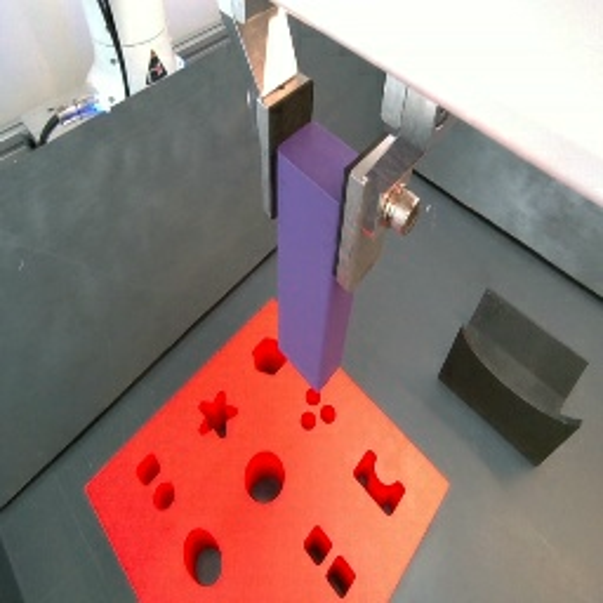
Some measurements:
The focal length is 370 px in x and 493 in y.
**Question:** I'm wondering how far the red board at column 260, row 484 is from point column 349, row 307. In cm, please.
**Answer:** They're about 24cm apart.

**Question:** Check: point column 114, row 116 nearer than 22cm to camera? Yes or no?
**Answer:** No.

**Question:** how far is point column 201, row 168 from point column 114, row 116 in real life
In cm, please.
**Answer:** approx 10cm

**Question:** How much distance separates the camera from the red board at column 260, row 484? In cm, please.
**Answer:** Roughly 37cm.

